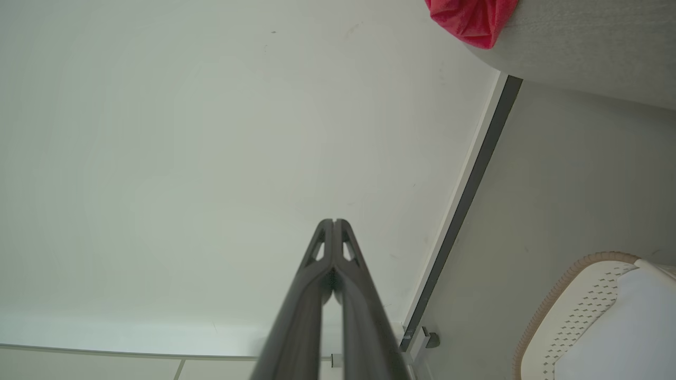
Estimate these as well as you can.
| farthest of the spot at (467,136) and the spot at (147,271) | the spot at (147,271) |
| which farther the spot at (262,29) or the spot at (175,208) | the spot at (175,208) |
| the spot at (465,56) camera distance | 23 inches |
| d(the spot at (481,257), the spot at (175,208)) | 35 inches |
| nearest to cam (the spot at (481,257)|the spot at (504,102)) | the spot at (504,102) |
